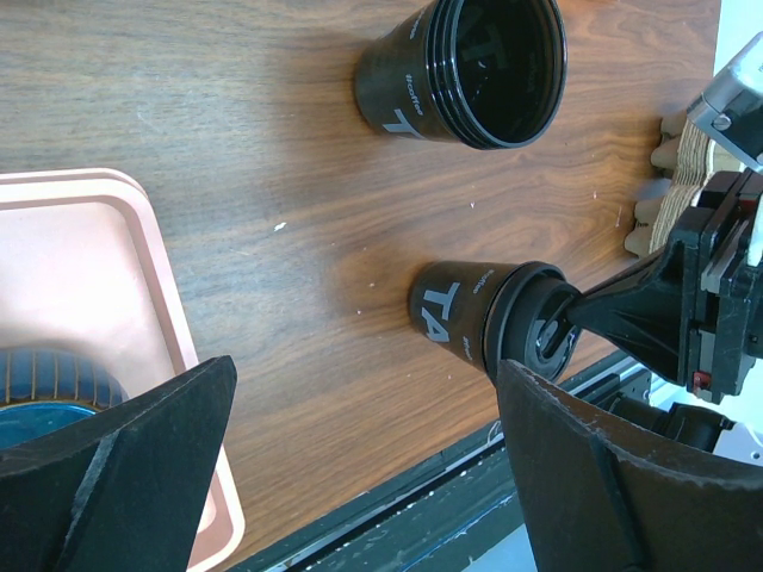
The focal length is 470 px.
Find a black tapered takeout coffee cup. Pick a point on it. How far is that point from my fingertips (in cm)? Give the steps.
Where the fingertips would meet: at (363, 366), depth ≈ 14.8 cm
Black tapered takeout coffee cup: at (470, 72), depth ≈ 30.0 cm
Forward = object depth - fingertip depth = 30.0 - 14.8 = 15.2 cm
Right of the fingertips ≈ 6.1 cm
Down from the fingertips ≈ -16.6 cm
Distance = √(forward² + right² + down²) = √(15.2² + 6.1² + (-16.6)²) = 23.3 cm
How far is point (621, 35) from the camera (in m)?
0.48
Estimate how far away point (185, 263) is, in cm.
26.7
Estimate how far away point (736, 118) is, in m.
0.16
